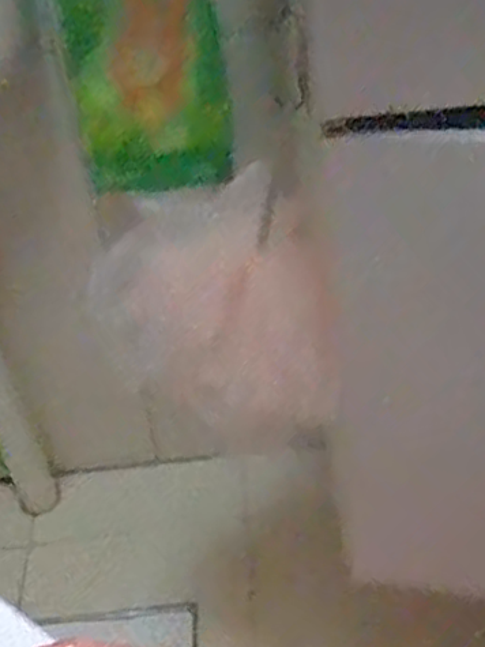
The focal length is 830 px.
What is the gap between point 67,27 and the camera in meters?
0.77

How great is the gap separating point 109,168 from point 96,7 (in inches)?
5.63

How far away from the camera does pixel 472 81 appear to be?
64.7cm

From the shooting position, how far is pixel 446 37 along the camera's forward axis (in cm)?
64.9

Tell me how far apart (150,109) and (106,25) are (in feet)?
0.26

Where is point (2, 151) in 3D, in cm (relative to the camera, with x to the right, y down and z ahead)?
(-24.7, -17.5, 89.3)

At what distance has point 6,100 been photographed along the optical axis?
0.86m

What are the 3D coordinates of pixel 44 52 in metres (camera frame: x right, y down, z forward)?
(-0.188, -0.257, 0.835)

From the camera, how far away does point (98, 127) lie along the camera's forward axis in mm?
813

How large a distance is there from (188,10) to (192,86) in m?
0.07

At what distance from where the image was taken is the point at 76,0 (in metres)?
0.76

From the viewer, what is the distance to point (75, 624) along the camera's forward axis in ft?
3.31

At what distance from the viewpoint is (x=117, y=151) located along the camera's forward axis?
0.82 m

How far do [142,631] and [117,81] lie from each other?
0.63 meters

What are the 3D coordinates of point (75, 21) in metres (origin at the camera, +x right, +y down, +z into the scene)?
(-0.146, -0.264, 0.769)

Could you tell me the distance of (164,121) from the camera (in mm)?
807
